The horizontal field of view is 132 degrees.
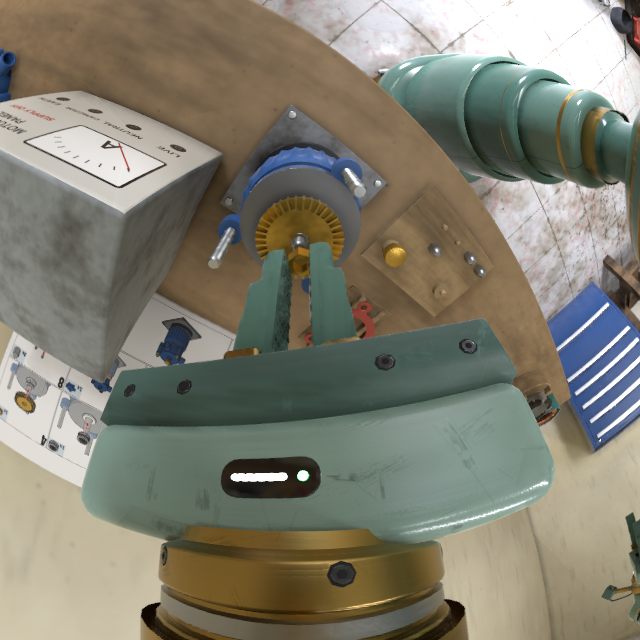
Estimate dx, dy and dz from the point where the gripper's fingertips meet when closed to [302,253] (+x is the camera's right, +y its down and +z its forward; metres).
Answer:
(0.001, -0.004, -0.003)

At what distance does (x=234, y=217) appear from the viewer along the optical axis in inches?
7.23

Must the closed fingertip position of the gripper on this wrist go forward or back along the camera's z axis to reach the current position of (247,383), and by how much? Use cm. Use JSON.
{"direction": "back", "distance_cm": 8.6}

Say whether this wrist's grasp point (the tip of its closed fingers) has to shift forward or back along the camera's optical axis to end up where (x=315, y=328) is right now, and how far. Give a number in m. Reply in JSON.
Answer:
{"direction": "back", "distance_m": 0.056}

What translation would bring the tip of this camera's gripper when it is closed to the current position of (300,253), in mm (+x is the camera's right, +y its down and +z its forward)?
(0, -4, -4)

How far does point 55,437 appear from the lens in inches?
8.76

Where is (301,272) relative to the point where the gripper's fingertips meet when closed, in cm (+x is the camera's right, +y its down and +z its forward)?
(0.0, 0.5, 0.3)

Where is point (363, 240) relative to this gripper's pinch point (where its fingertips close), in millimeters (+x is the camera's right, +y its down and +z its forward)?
(63, -64, 172)

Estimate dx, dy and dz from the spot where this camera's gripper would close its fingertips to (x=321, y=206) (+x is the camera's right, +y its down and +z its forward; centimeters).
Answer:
(1.2, -3.6, 0.9)

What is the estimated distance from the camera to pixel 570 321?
1.412 meters

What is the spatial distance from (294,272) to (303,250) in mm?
13

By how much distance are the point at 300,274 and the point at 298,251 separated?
1.3 centimetres

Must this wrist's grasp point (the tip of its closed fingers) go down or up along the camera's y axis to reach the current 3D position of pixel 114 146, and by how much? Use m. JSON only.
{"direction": "up", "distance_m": 0.088}

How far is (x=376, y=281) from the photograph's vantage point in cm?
36.1

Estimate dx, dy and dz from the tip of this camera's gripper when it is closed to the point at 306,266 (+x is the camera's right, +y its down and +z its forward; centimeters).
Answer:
(0.3, 0.2, 0.5)

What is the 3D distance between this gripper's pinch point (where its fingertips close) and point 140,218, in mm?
94

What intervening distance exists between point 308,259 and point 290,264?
1.0cm

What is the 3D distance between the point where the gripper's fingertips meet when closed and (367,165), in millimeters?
176

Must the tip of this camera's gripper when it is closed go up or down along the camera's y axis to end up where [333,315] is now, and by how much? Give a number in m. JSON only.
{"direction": "down", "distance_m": 0.030}

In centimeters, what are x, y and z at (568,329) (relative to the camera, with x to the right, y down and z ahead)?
(174.8, 6.7, 140.8)
